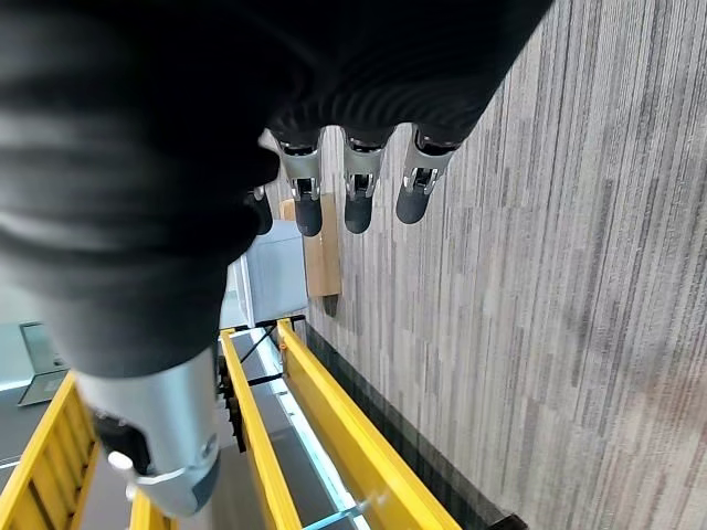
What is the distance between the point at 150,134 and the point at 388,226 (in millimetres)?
960

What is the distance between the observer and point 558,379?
0.58 m

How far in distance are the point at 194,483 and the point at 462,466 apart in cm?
94.8

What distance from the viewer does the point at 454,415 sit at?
85.2 cm

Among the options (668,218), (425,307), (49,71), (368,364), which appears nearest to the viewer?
(49,71)

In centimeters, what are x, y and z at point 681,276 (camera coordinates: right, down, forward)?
(40.4, -0.8, 40.5)

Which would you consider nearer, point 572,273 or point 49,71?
point 49,71

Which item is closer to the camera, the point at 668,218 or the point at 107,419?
the point at 107,419

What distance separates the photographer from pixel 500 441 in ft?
2.39

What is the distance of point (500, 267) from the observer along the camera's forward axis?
64.9cm

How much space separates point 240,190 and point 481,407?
32.81 inches

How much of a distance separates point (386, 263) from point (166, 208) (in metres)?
0.99

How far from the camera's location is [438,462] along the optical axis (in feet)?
3.13

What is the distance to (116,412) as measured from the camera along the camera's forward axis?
0.06 metres

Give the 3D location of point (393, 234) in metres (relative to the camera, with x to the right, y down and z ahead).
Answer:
(0.158, -0.134, 0.958)

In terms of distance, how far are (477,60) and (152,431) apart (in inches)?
3.62

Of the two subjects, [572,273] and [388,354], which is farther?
[388,354]

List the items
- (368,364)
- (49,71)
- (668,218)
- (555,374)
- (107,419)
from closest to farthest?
(49,71)
(107,419)
(668,218)
(555,374)
(368,364)

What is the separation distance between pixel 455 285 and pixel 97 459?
160.2cm

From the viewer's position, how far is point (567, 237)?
20.69 inches

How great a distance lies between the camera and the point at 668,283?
41.8cm

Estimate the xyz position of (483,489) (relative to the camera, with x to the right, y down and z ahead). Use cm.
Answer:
(33.7, 47.5, 80.4)

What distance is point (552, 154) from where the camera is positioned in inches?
20.56
